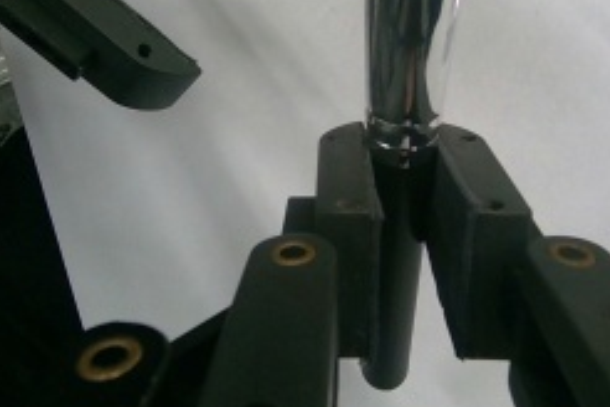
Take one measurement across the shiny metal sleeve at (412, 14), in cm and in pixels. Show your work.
Actual size ≈ 1.3 cm
Edges: (369, 14), (456, 16)
Apparent size = √((456 − 369)² + (16 − 14)²) = 87 px
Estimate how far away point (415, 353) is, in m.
0.171
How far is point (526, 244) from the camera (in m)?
0.075
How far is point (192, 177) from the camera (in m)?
0.213
